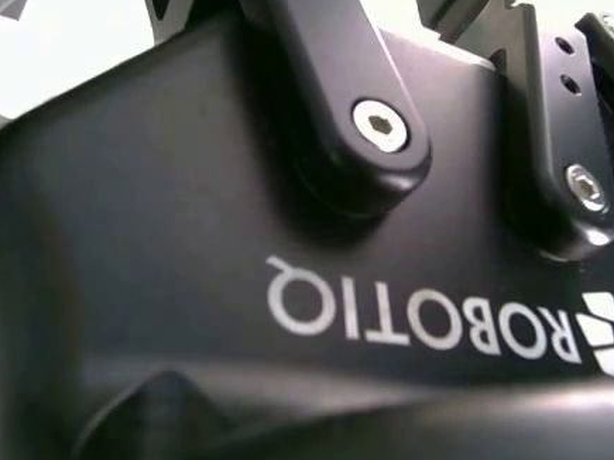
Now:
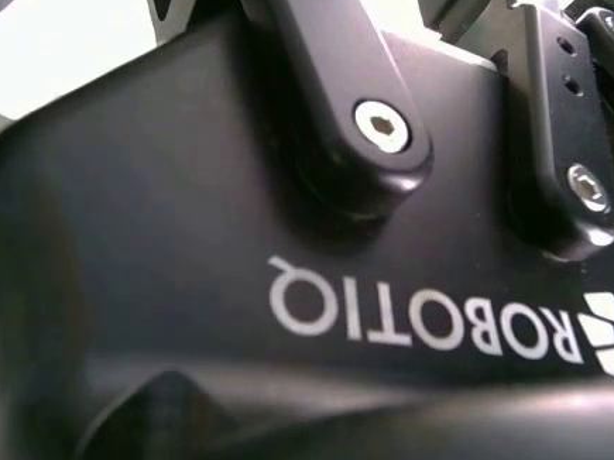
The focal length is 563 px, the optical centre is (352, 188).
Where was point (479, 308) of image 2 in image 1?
moved
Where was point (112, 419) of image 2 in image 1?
on the gripper
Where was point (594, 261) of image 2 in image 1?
on the gripper
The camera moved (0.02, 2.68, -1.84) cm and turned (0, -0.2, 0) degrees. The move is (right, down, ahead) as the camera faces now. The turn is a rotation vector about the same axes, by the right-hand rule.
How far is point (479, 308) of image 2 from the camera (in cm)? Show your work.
Same point in image 1: it moved, so can't triangulate
Estimated depth ≈ 7.4 cm
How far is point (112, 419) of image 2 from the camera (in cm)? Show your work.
Same point in image 1: it moves with the camera, so can't triangulate
Estimated depth ≈ 5.0 cm
